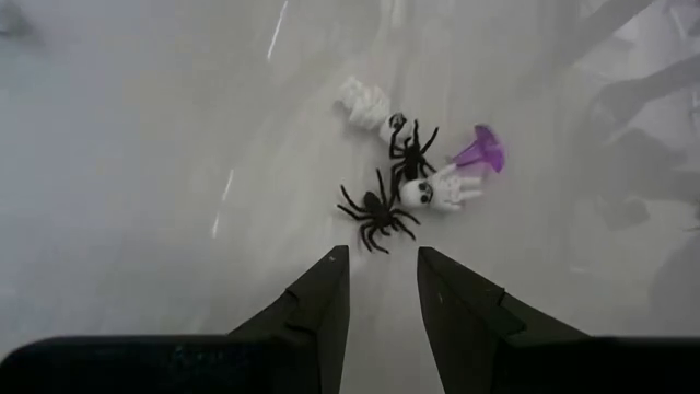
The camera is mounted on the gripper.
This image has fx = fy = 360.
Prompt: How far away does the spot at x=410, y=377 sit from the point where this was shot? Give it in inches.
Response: 5.1

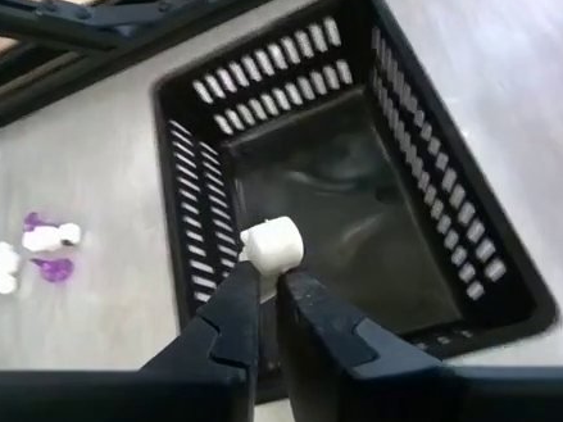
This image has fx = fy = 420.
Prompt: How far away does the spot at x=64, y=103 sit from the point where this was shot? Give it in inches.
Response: 12.5

